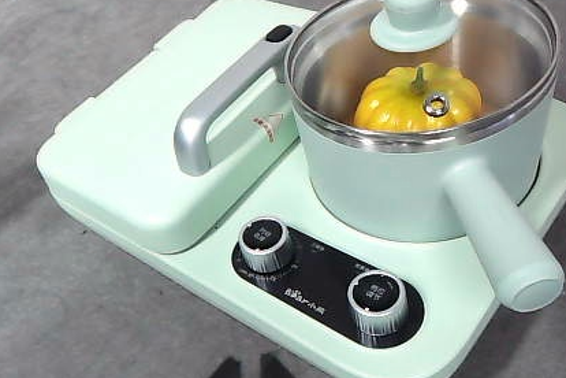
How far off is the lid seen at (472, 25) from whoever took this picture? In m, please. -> The camera is 0.386 m from the lid seen at (472, 25).
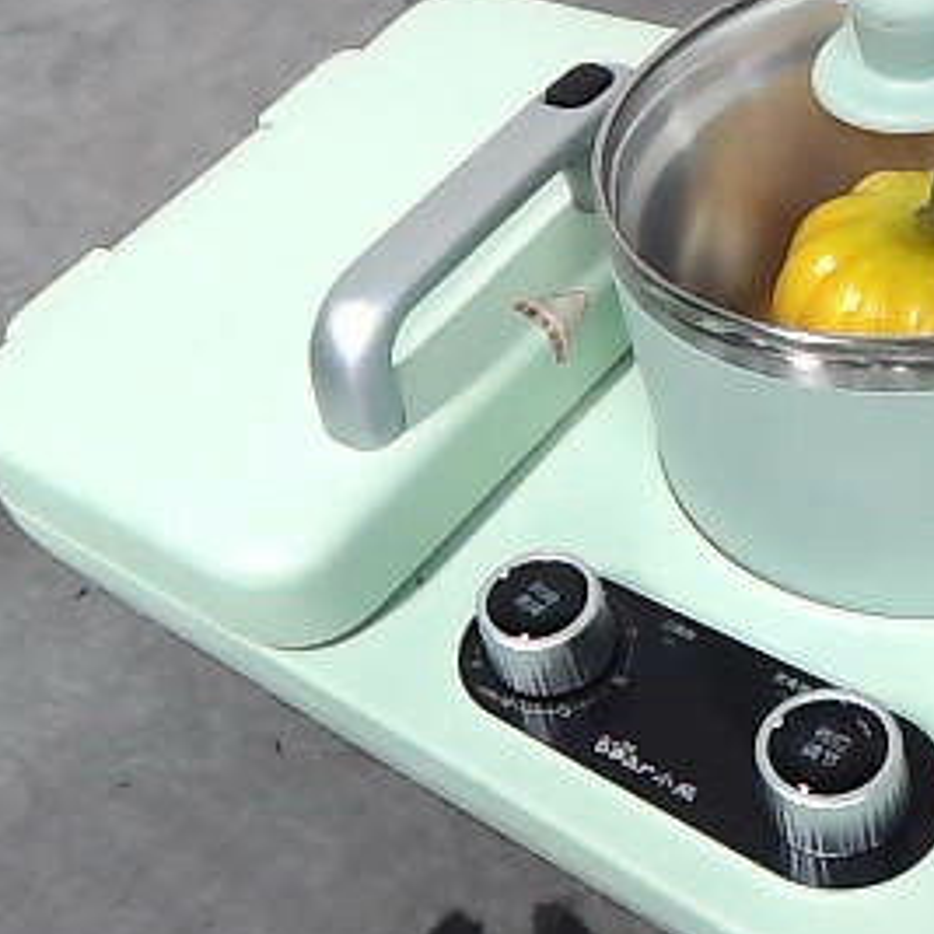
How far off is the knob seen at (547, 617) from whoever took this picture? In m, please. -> The camera is 0.393 m from the knob seen at (547, 617).
